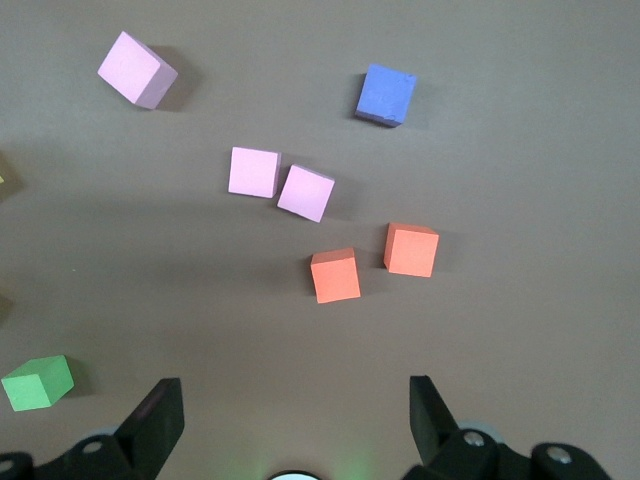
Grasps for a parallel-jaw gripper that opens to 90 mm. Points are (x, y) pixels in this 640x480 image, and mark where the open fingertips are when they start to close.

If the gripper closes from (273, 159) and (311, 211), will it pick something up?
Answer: No

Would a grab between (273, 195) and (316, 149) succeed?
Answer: No

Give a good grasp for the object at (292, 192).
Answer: [[286, 212], [330, 170]]

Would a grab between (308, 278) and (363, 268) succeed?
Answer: Yes

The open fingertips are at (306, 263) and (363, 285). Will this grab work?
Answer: Yes

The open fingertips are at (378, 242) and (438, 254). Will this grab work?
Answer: Yes

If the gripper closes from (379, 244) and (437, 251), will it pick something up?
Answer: Yes

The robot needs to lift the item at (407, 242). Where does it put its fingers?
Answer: [[379, 245], [437, 251]]

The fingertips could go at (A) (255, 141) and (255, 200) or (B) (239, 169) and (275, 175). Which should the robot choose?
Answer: A

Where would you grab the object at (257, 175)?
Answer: [[229, 167], [285, 175]]

